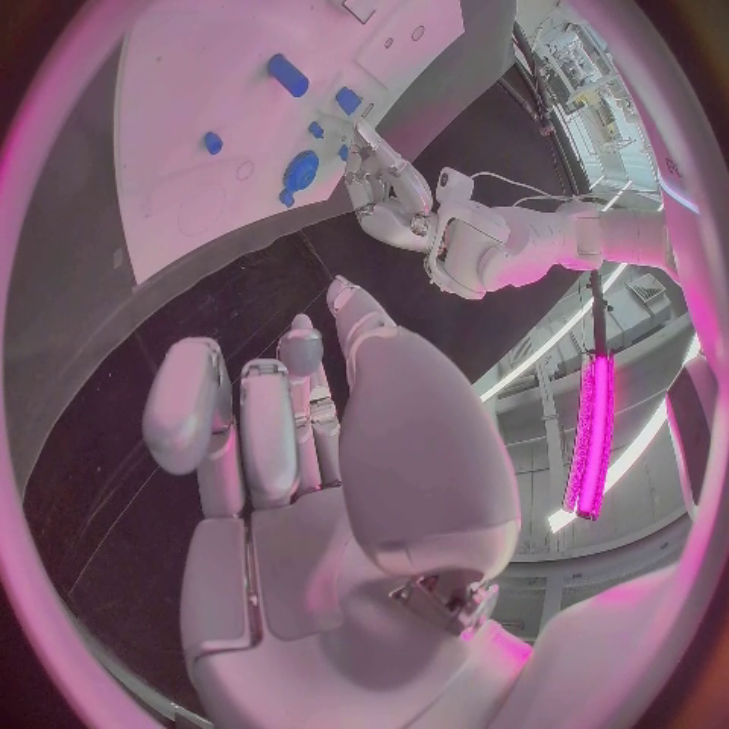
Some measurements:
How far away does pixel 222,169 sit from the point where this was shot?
15.2 cm
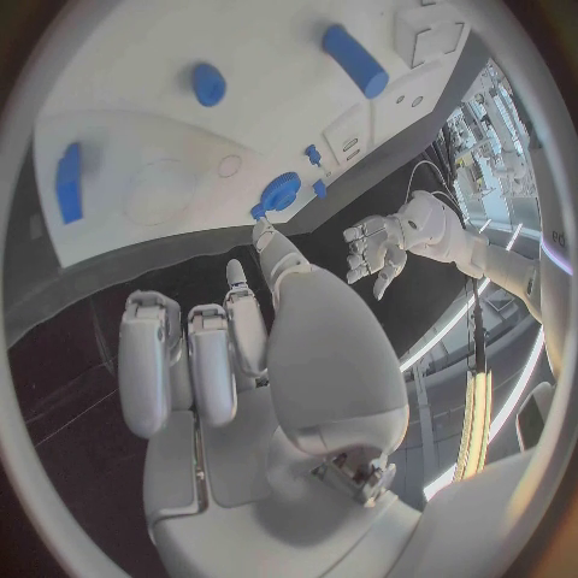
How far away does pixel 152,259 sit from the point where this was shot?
16.4 cm
